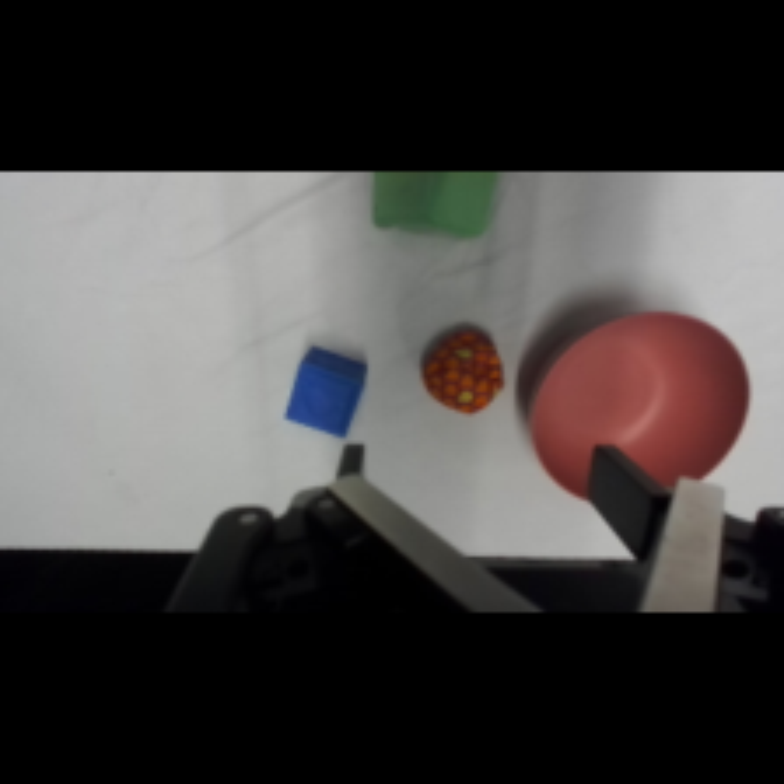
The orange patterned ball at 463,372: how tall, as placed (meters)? 0.055
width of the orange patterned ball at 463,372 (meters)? 0.066
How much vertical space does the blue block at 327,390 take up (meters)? 0.052
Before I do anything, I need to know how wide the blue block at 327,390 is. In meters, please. 0.051
